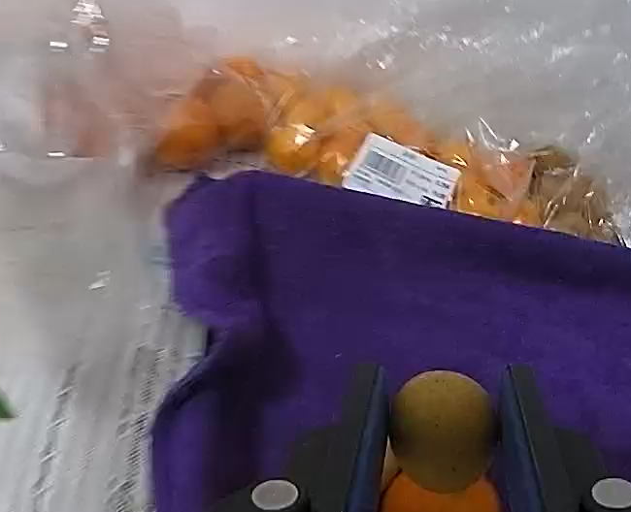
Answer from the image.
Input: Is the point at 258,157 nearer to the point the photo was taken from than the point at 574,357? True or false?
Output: false
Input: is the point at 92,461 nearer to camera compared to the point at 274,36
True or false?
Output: true
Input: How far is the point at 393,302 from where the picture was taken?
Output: around 28.0 centimeters
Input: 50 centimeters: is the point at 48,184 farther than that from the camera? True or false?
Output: false
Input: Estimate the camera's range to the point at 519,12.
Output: around 35.2 centimeters
